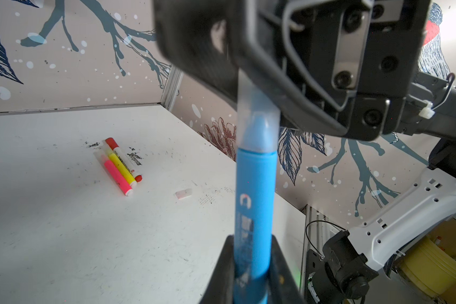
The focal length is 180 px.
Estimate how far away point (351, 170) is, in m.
0.613
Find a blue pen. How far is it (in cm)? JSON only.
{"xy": [255, 238], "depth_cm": 6.4}
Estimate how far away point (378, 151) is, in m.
0.573
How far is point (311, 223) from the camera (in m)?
0.612
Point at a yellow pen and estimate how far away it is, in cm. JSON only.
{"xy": [109, 151], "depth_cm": 42.8}
